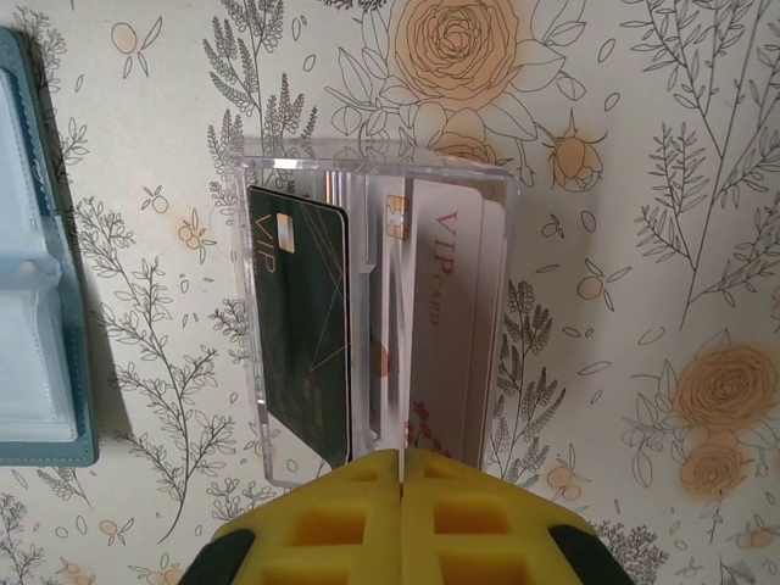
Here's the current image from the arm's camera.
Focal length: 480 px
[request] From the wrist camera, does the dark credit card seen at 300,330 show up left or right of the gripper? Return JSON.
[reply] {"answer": "left"}
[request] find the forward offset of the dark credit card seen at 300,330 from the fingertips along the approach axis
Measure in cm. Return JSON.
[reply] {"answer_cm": 5.7}
